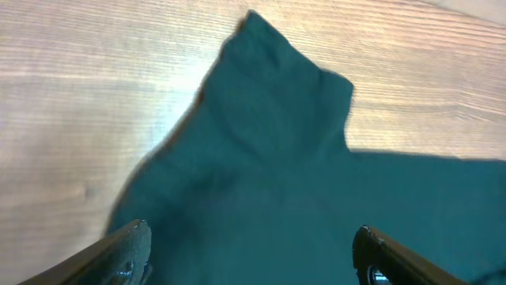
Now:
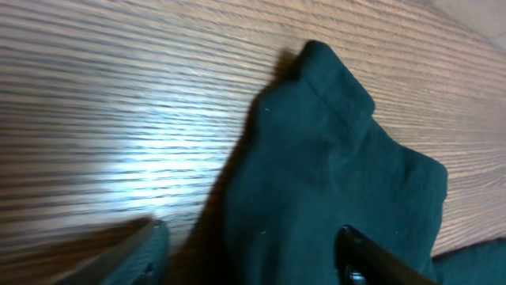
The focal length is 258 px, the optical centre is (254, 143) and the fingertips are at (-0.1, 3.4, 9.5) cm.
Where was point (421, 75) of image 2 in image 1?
[351, 31]
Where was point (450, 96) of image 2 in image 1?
[384, 45]
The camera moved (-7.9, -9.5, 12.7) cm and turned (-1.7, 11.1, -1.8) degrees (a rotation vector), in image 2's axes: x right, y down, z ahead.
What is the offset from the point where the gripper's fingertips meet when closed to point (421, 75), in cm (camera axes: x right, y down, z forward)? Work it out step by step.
Same point in image 1: (351, 31)
Lens distortion: small
Corrected for the turn = (351, 31) rotated by (1.7, -11.1, 1.8) degrees = (301, 30)
Shift in x = 301 - 421 = -120 px
Pixels from centre = 301 - 254 = 47 px
Depth = (focal length · move right - pixels from centre · move ahead) / shift = (258 · (-7.9) - 47 · 12.7) / (-120) = (-2038.2 - 596.9) / (-120) = -2635.1 / (-120) = 22.0 cm
Right of the camera ≈ 14.4 cm
Down from the camera ≈ -5.8 cm
Offset = (right, down, depth) - fingertips = (14.4, -5.8, 22.0) - (-0.1, 3.4, 9.5) = (14.5, -9.2, 12.5) cm
Is that point where the fingertips would close? no
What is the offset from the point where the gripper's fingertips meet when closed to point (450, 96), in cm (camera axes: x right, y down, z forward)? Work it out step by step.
Same point in image 1: (384, 45)
Lens distortion: small
Corrected for the turn = (384, 45) rotated by (1.7, -11.1, 1.8) degrees = (330, 47)
Shift in x = 330 - 450 = -120 px
Pixels from centre = 330 - 254 = 76 px
Depth = (focal length · move right - pixels from centre · move ahead) / shift = (258 · (-7.9) - 76 · 12.7) / (-120) = (-2038.2 - 965.2) / (-120) = -3003.4 / (-120) = 25.0 cm
Right of the camera ≈ 19.3 cm
Down from the camera ≈ -4.6 cm
Offset = (right, down, depth) - fingertips = (19.3, -4.6, 25.0) - (-0.1, 3.4, 9.5) = (19.4, -8.0, 15.5) cm
Is that point where the fingertips would close? no
